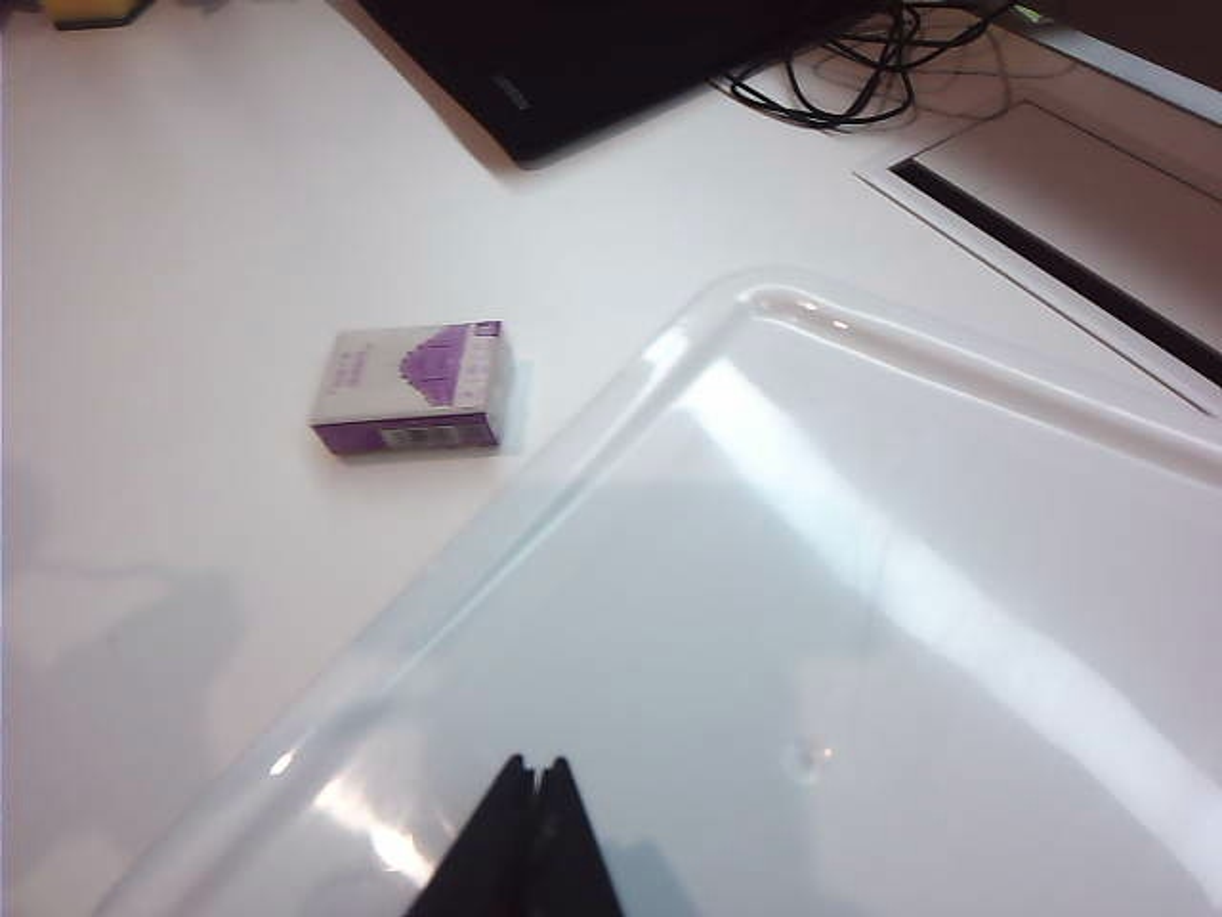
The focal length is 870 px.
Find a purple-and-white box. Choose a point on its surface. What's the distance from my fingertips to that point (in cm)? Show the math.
Where the fingertips would meet: pixel (540, 794), depth ~ 9.6 cm
Purple-and-white box: pixel (401, 386), depth ~ 35.7 cm
Forward = object depth - fingertip depth = 35.7 - 9.6 = 26.1 cm
Right of the fingertips ~ -8.2 cm
Down from the fingertips ~ -6.6 cm
Total distance = sqrt(forward**2 + right**2 + down**2) = sqrt(26.1**2 + (-8.2)**2 + (-6.6)**2) = 28.1 cm
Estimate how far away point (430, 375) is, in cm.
35.9
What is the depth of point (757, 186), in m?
0.455
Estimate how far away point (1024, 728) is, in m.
0.253
